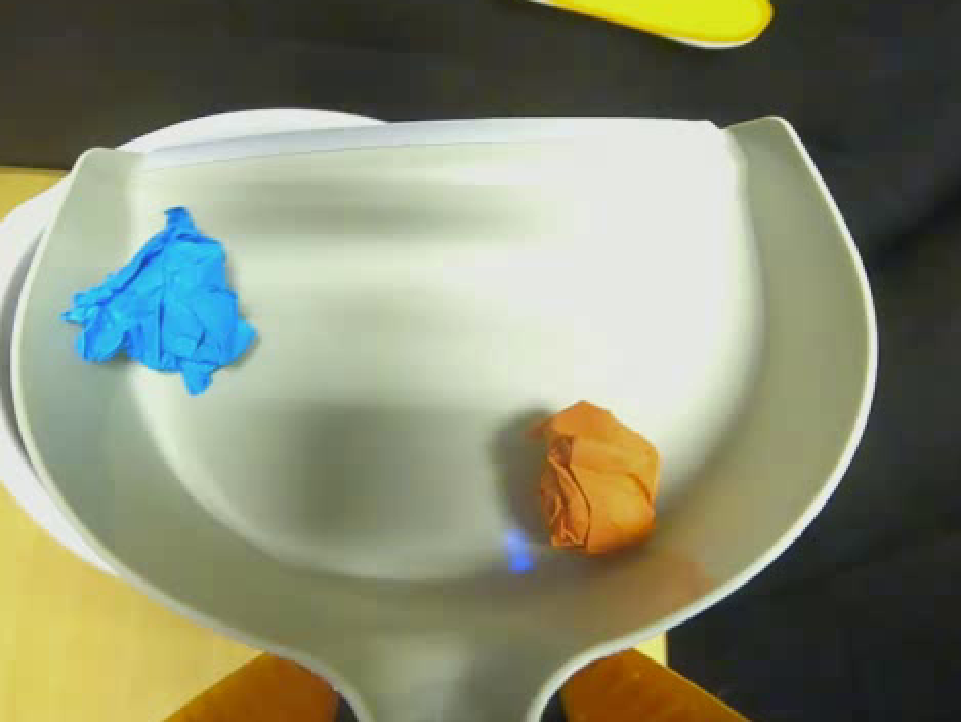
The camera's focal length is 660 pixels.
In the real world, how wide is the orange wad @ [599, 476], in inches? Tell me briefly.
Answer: The physical width of the orange wad @ [599, 476] comes out to 1.1 in.
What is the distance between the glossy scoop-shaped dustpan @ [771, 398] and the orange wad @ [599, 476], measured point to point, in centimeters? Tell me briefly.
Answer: Going straight from the glossy scoop-shaped dustpan @ [771, 398] to the orange wad @ [599, 476] covers 5.0 cm.
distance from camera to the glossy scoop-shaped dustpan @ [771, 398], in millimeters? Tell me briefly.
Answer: The glossy scoop-shaped dustpan @ [771, 398] appears at a camera distance of 149 mm.
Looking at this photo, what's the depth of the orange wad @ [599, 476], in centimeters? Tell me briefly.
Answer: The range from the camera to the orange wad @ [599, 476] is 14.4 cm.
